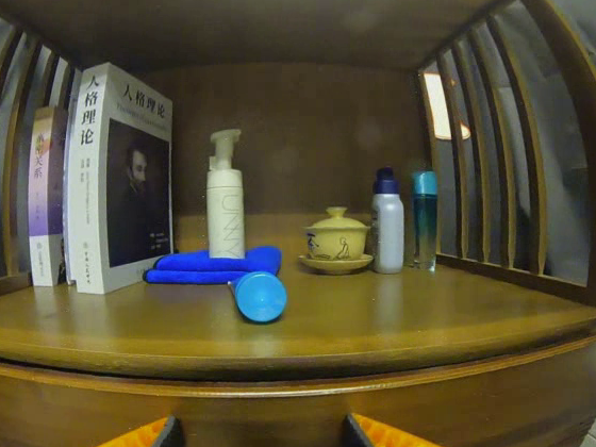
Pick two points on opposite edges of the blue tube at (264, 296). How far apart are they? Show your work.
True size ≈ 3.4 cm
Edge pixels: (234, 301), (287, 293)
Size in the image = √((287 - 234)² + (301 - 293)²) = 54 px
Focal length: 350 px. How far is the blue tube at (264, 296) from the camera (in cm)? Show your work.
Distance from the camera = focal length × true size / size in the image = 350 × 3.4 / 54 = 22.0 cm
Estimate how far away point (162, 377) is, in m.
0.16
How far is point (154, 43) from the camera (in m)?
0.36
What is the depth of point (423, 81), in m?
0.43
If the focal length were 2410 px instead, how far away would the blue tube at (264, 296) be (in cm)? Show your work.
Distance from the camera = focal length × true size / size in the image = 2410 × 3.4 / 54 = 151.7 cm
